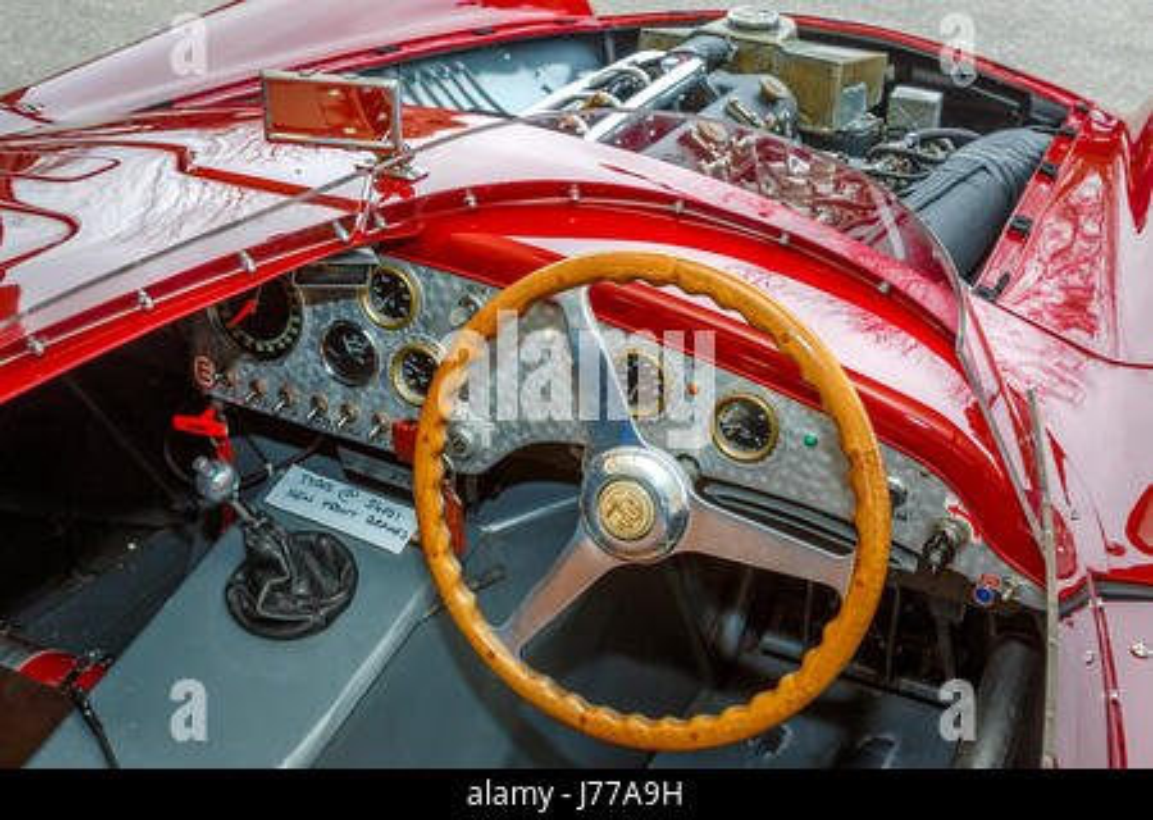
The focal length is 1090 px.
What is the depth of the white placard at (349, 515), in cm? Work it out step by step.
Edges: (274, 483), (416, 537)
Physical size ≈ 28.3 cm
Size in the image = √((416 − 274)² + (537 − 483)²) = 152 px
Depth = focal length × physical size ÷ size in the image = 1090 × 28.3 ÷ 152 = 202.9 cm
